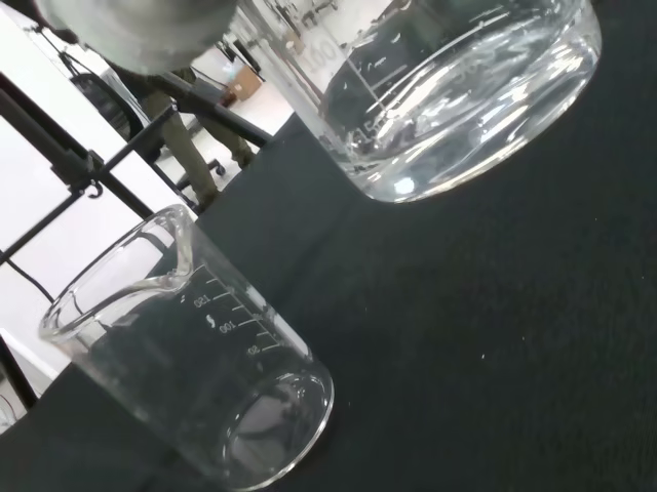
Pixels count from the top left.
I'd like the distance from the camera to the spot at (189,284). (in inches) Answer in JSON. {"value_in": 8.3}
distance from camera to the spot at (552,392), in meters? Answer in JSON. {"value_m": 0.195}
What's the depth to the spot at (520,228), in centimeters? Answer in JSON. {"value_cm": 27.0}
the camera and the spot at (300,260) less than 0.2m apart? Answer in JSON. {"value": false}
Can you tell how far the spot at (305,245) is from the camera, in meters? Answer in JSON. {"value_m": 0.395}
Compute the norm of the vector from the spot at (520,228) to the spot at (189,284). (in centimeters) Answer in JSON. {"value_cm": 14.4}
